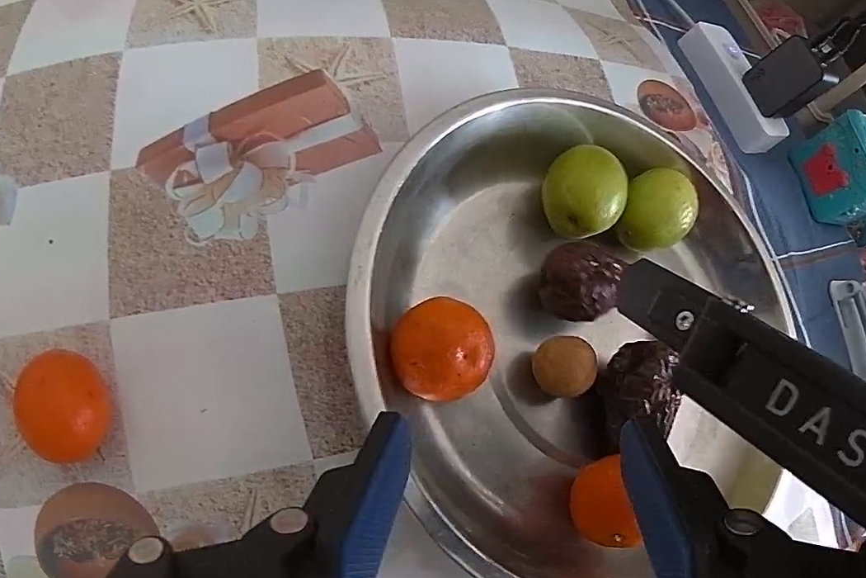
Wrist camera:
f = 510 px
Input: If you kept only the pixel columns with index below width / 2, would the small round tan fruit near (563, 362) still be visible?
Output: no
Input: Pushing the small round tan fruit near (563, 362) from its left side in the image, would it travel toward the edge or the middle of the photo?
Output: the edge
